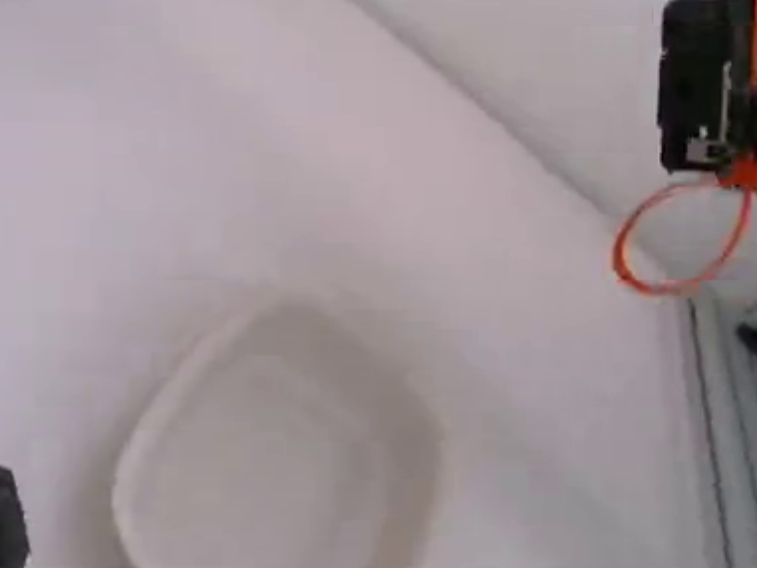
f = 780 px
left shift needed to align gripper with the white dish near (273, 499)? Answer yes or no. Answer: Yes
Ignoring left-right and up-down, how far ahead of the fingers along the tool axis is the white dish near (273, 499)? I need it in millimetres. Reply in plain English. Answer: Roughly 211 millimeters ahead of the tips.
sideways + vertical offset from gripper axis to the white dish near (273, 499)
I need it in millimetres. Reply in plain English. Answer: Move the gripper 62 millimeters to the left and 215 millimeters down.
